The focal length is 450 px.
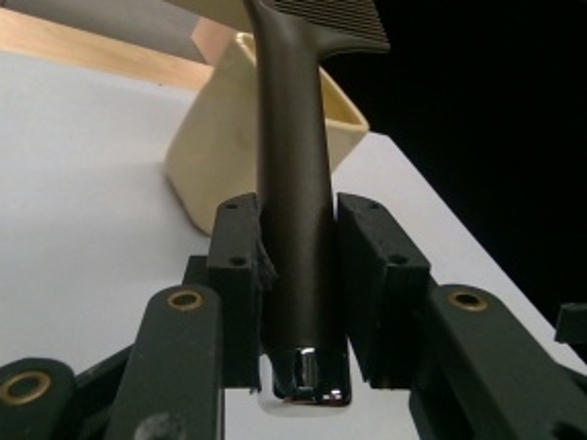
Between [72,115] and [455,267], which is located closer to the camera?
[72,115]

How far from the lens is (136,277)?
242 millimetres

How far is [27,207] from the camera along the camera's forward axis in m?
0.228

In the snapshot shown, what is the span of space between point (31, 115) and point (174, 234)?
0.122 meters

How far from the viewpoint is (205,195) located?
282 millimetres

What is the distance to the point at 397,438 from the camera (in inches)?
11.11

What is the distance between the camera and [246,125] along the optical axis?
0.844ft

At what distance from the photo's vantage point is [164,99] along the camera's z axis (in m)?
0.388

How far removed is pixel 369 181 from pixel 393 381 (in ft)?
1.512

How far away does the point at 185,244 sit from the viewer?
0.931 feet

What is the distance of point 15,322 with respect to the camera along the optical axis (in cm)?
18.5

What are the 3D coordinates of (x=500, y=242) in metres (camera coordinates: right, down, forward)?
(0.561, 0.062, 1.267)

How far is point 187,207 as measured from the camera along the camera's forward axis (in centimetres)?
29.6

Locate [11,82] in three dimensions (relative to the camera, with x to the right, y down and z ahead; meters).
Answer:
(-0.192, -0.093, 0.285)

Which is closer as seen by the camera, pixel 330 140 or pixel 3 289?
pixel 3 289

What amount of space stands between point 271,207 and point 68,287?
0.163 meters

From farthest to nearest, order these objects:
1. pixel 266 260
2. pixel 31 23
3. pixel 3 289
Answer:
pixel 31 23 → pixel 3 289 → pixel 266 260

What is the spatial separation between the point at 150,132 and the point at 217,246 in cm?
28.9

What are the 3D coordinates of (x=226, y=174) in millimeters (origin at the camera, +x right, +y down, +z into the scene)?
(-42, -28, 270)

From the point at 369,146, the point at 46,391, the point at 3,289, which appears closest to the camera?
the point at 46,391

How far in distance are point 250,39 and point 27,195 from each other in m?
0.158

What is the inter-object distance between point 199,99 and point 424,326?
0.804 feet

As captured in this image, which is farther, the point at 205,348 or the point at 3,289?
the point at 3,289
